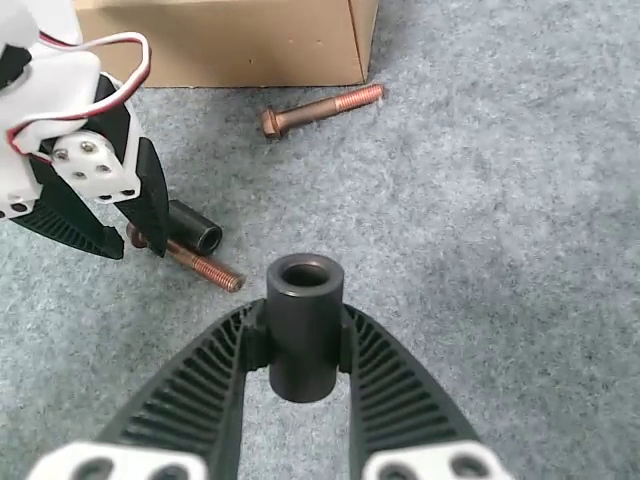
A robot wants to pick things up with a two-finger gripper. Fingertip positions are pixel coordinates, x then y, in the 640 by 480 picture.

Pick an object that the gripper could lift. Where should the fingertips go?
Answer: [[254, 144], [394, 85]]

